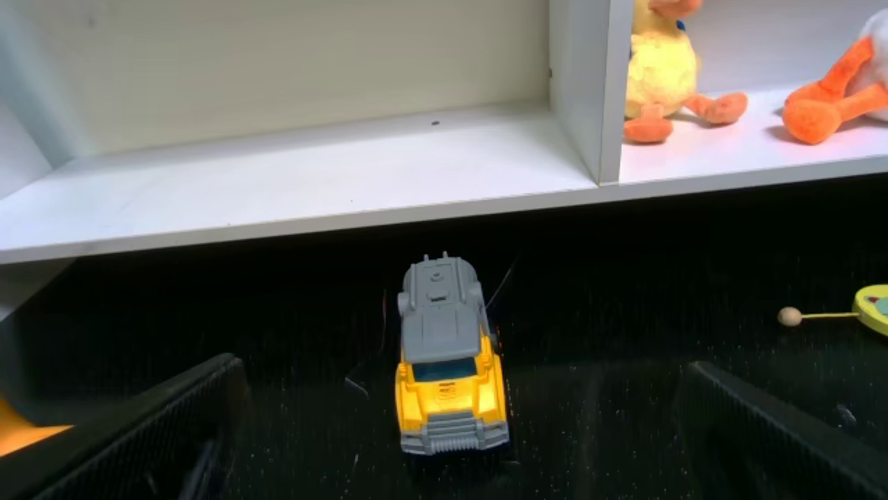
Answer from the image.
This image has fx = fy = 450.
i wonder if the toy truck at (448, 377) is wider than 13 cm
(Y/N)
N
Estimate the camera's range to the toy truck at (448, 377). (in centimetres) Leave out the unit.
23.2
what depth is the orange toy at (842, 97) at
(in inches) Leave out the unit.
12.0
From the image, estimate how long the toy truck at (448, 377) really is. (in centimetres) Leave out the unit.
11.0
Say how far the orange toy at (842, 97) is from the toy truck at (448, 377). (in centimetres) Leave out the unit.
32.9
